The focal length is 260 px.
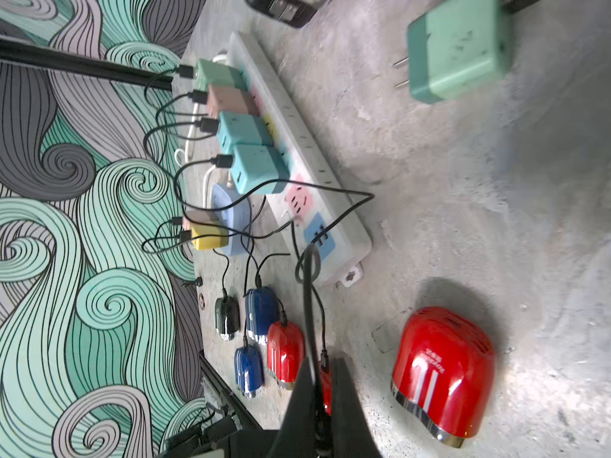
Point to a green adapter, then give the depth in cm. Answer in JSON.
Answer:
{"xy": [459, 51], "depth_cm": 12.6}

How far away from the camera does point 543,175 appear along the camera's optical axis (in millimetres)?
124

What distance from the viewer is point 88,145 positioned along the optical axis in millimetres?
635

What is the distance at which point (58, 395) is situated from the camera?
60.6cm

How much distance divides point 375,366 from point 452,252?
0.120 metres

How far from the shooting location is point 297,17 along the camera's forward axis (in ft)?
0.761

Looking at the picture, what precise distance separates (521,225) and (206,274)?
60.5 cm

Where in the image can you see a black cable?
(308,292)

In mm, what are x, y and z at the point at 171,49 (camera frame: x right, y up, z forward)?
(-310, 390, 614)

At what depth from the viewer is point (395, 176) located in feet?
0.625

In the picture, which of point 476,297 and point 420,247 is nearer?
point 476,297

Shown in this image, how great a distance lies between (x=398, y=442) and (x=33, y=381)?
0.763m

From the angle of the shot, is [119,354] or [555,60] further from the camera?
[119,354]

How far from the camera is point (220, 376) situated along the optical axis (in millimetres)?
625

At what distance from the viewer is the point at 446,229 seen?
165mm

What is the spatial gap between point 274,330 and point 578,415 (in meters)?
0.263

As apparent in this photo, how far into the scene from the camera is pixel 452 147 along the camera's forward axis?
0.157 m

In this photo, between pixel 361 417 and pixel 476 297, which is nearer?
pixel 361 417

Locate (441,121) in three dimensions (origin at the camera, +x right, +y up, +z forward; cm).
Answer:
(8.8, 6.5, 16.1)
